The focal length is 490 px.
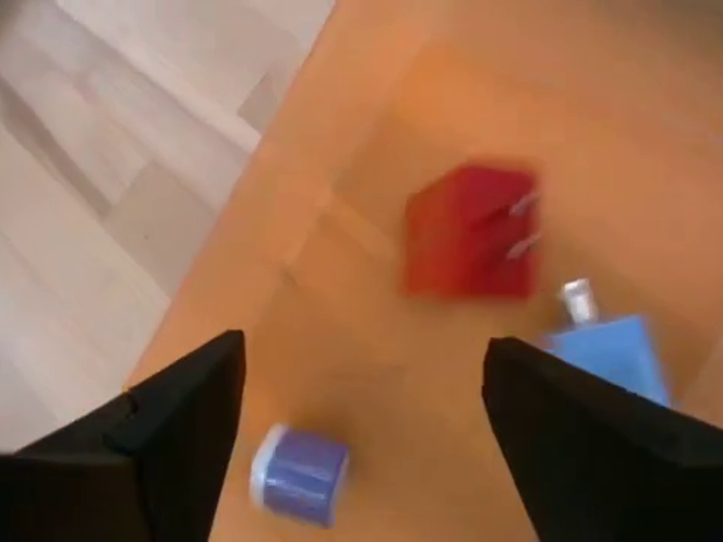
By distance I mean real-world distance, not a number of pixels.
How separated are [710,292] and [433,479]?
13.1 cm

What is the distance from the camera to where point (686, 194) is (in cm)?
20.2

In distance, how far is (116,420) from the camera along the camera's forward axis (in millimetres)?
63

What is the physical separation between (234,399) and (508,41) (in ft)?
0.655

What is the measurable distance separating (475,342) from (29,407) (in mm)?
241

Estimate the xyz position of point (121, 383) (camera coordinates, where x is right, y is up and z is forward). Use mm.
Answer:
(-126, -59, 247)

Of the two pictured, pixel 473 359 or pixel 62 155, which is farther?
pixel 62 155

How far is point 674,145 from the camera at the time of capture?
8.04 inches

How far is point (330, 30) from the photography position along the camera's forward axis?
238 mm

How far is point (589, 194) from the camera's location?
0.209 meters

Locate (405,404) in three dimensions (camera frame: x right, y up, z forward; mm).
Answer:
(19, -58, 217)

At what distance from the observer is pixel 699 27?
205 mm

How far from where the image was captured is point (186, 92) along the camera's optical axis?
252mm

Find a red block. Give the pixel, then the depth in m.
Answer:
(472, 228), 0.171 m

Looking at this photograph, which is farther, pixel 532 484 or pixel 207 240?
pixel 207 240

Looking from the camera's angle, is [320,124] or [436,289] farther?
[320,124]

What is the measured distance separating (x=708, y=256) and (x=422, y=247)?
0.109 metres

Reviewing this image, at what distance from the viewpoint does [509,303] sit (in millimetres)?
211
